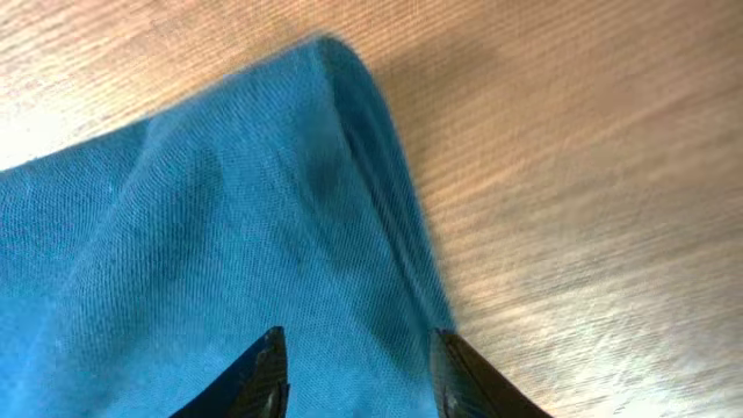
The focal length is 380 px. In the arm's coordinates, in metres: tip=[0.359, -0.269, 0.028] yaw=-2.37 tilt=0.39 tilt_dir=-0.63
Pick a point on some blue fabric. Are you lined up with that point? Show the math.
Blue fabric: pixel (217, 225)
Spot straight below the gripper: (375, 303)
Offset right in the picture ≈ -0.057 m
Offset up in the picture ≈ 0.026 m
Picture right, in the arm's axes = (cos(yaw), sin(yaw)) = (cos(-2.37), sin(-2.37)) = (-0.717, -0.697)
Picture up, in the arm's axes = (-sin(yaw), cos(yaw)) = (0.697, -0.717)
Move = offset right × picture right + offset up × picture up = -0.057 × (-0.717, -0.697) + 0.026 × (0.697, -0.717) = (0.059, 0.021) m
Goal = tip + move = (0.359, -0.269) + (0.059, 0.021) = (0.418, -0.248) m
Distance to move = √(0.059² + 0.021²) = 0.063 m
Lined up (within 0.02 m)? 0.063 ≥ 0.02, so no
